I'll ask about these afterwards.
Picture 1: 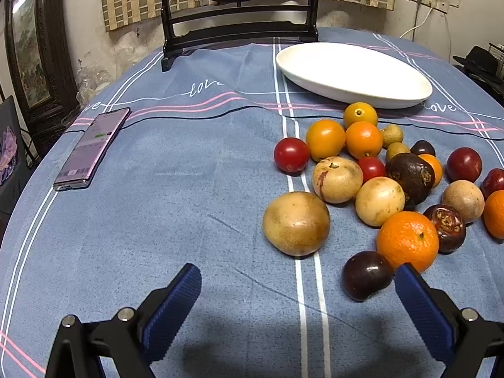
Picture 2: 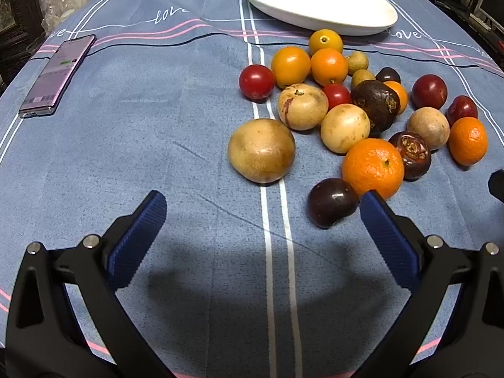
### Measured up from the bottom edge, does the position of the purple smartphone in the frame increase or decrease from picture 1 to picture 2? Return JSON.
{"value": "increase"}

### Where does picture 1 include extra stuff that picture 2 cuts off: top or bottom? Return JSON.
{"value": "top"}

